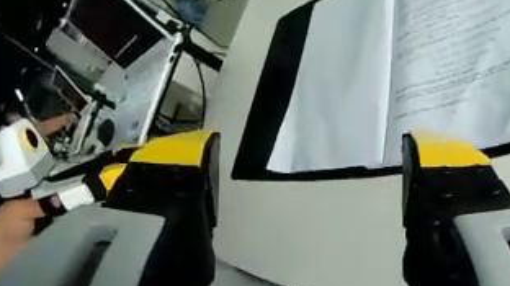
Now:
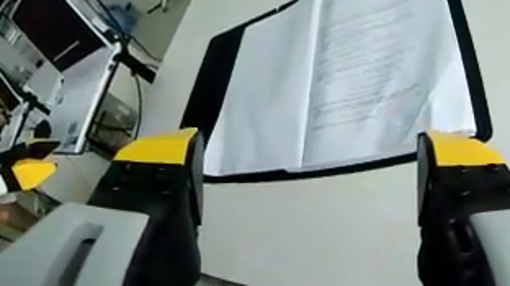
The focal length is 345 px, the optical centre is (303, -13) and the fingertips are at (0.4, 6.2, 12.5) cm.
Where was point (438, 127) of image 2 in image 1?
out of view
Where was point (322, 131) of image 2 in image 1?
[407, 119]
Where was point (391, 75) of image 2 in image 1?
[484, 48]
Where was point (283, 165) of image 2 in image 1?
[362, 161]
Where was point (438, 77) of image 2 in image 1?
out of view
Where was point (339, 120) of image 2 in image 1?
[426, 105]
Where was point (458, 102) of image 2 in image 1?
out of view
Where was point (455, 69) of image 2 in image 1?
out of view
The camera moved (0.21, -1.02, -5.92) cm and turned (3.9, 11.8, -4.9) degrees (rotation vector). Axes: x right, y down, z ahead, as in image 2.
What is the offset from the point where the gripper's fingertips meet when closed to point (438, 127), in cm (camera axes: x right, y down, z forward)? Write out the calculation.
In image 1: out of view, so can't triangulate
Depth by eye ≈ 27.7 cm
Right of the camera ≈ 12.2 cm
Down from the camera ≈ 12.6 cm
From the fingertips = (right, down, depth) - fingertips = (12.2, 12.6, 27.7) - (0.4, 6.2, 12.5) = (11.8, 6.4, 15.2) cm
Between the fingers? no
